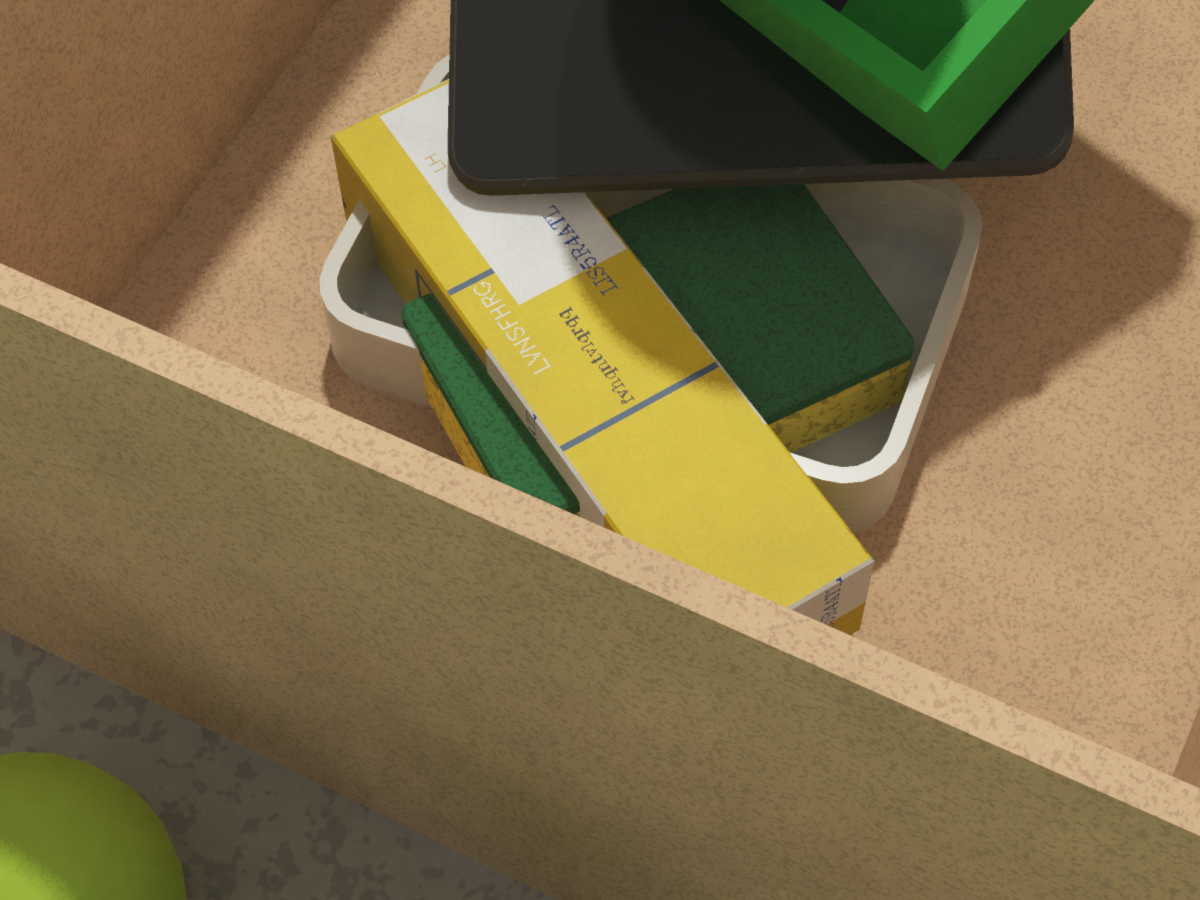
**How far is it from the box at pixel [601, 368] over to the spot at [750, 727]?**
The real-world distance between the box at pixel [601, 368] and the spot at [750, 727] is approximately 16.3 centimetres.

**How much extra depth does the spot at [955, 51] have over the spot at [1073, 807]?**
Along the optical axis, the spot at [955, 51] is offset behind the spot at [1073, 807] by 15.3 centimetres.

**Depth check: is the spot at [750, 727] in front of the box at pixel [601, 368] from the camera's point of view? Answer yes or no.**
Yes.

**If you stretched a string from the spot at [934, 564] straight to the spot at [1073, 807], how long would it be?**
A straight line from the spot at [934, 564] to the spot at [1073, 807] would be 20.0 centimetres long.

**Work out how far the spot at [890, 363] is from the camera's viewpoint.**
The estimated depth of the spot at [890, 363] from the camera is 51.3 centimetres.

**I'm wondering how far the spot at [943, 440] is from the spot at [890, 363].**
The actual distance between the spot at [890, 363] and the spot at [943, 440] is close to 3.1 centimetres.

